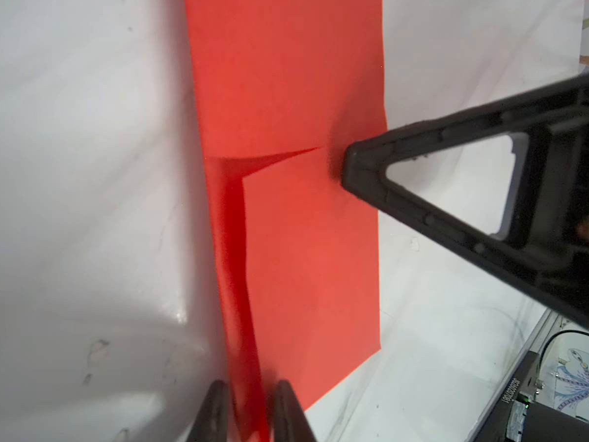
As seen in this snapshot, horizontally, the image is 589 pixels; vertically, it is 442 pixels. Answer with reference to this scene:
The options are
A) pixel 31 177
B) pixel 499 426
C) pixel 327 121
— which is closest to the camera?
pixel 31 177

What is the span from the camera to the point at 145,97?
0.073m

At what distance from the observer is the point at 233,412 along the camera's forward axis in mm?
104

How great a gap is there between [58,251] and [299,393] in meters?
0.097

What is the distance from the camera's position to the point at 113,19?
0.215ft

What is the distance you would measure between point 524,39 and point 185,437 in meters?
0.358

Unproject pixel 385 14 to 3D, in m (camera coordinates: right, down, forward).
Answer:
(0.036, -0.081, 0.143)

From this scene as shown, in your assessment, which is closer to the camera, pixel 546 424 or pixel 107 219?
pixel 107 219

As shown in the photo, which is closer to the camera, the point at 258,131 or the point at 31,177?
the point at 31,177

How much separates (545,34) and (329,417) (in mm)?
379

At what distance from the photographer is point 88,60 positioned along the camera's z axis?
0.063 meters

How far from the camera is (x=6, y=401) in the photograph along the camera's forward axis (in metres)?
0.061

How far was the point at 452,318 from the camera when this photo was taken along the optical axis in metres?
0.243

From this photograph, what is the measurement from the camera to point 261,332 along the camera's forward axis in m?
0.108

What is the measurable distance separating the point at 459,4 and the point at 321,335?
0.614ft

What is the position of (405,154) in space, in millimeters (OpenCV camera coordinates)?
(35, -20, 112)

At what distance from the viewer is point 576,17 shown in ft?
1.452

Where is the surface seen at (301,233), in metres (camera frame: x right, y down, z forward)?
(0.001, 0.004, 0.115)

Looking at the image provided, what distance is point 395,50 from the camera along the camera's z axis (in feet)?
0.498

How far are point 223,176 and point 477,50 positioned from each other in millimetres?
210

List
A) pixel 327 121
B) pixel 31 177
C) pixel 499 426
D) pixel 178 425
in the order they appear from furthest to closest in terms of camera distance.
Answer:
pixel 499 426, pixel 327 121, pixel 178 425, pixel 31 177

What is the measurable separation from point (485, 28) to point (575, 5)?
308mm

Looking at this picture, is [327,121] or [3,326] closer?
[3,326]
